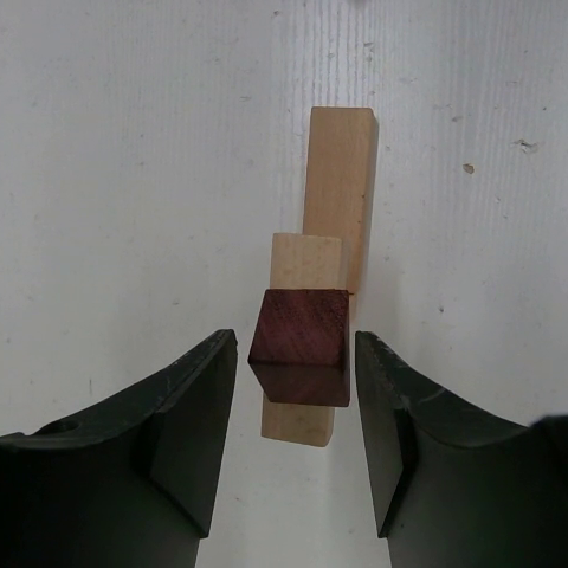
the dark reddish-brown block at pixel column 299, row 346 camera depth = 141 millimeters
hand lateral shift for the dark reddish-brown block at pixel column 299, row 346 = Right 3 millimeters
